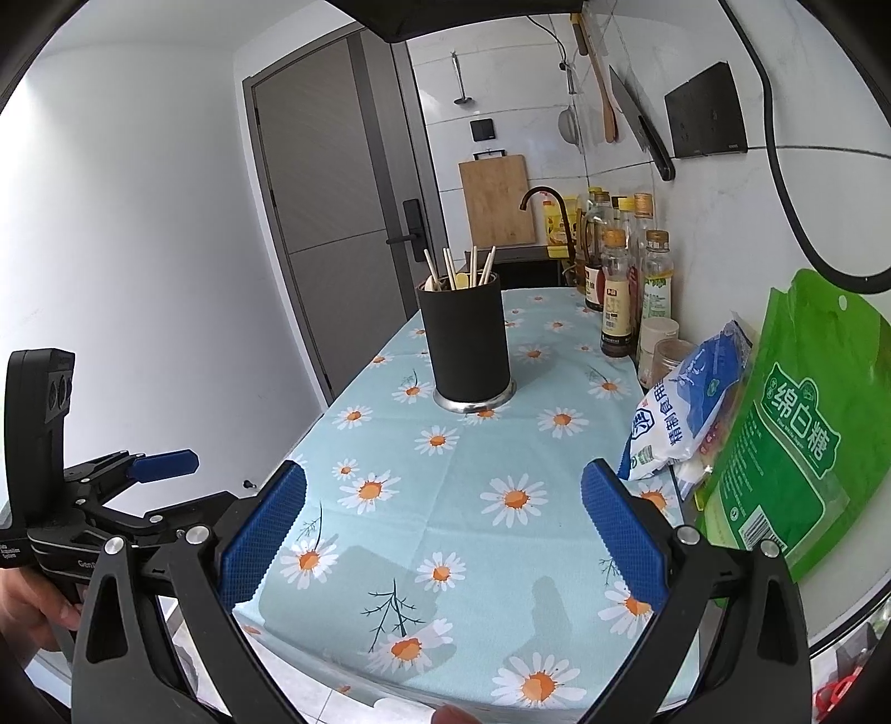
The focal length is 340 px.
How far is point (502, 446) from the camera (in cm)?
38.1
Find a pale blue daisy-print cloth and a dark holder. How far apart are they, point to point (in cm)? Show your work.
Pale blue daisy-print cloth: pixel (444, 564), depth ≈ 25.9 cm
Dark holder: pixel (465, 320), depth ≈ 40.3 cm
Offset in the image plane ≈ 22.6 cm
Depth offset = 40.3 − 25.9 = 14.4 cm
Distance = √(offset in the image plane² + depth offset²) = √(22.6² + 14.4²) = 26.8 cm
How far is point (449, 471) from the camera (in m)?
0.36
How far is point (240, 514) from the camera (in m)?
0.07
